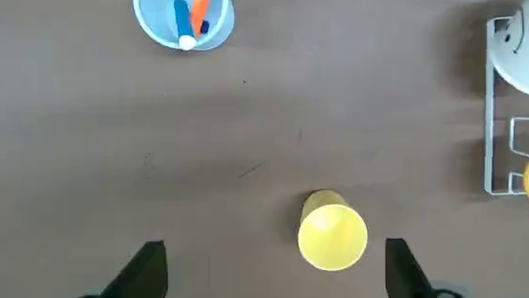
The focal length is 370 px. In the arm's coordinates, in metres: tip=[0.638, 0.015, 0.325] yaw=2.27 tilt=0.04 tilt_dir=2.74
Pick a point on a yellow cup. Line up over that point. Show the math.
Yellow cup: pixel (333, 236)
Going straight down, the gripper lands at: (284, 131)
Error right in the image ≈ 0.055 m
Error up in the image ≈ -0.114 m
Image right, in the arm's axes = (cos(yaw), sin(yaw)) = (cos(2.27), sin(2.27)) = (-0.644, 0.765)
Image up, in the arm's axes = (-sin(yaw), cos(yaw)) = (-0.765, -0.644)
Move = error right · image right + error up · image up = 0.055 · (-0.644, 0.765) + (-0.114) · (-0.765, -0.644) = (0.052, 0.115) m
Goal = tip + move = (0.638, 0.015) + (0.052, 0.115) = (0.690, 0.130) m
Length of the move = √(0.052² + 0.115²) = 0.126 m
Already lined up (within 0.02 m)? 0.126 ≥ 0.02, so no
